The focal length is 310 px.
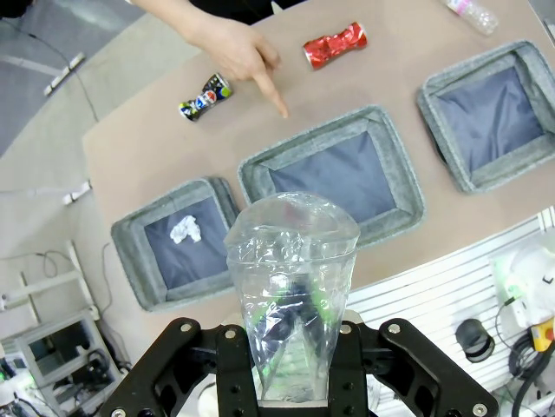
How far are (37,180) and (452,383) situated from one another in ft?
9.288

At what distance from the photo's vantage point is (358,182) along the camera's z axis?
0.580 meters

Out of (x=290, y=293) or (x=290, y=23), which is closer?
(x=290, y=293)

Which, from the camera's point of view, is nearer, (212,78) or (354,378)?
(354,378)

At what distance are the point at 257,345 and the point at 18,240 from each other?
319.8 centimetres

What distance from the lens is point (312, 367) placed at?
0.320 ft

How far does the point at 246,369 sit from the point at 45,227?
2705 millimetres

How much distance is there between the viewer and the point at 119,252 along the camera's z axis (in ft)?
2.091

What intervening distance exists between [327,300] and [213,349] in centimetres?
4.5

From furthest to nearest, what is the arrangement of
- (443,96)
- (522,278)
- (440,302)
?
(440,302) > (522,278) > (443,96)

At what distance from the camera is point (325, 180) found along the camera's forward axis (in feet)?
1.947

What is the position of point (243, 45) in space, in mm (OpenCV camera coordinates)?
(-54, -235, 398)

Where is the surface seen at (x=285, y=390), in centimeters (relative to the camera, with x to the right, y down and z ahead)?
(0.1, 6.0, 9.5)

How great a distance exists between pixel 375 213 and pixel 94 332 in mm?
2071

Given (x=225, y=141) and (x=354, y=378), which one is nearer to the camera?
(x=354, y=378)

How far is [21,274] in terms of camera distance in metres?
2.219

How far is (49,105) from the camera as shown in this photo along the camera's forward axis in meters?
1.926

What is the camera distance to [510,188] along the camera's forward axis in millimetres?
508

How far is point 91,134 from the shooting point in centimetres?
72.9

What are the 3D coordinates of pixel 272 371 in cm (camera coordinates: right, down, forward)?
(-0.3, 5.4, 9.8)

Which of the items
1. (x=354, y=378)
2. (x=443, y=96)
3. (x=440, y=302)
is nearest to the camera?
(x=354, y=378)

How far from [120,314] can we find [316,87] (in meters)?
1.989

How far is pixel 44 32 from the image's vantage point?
165.5cm
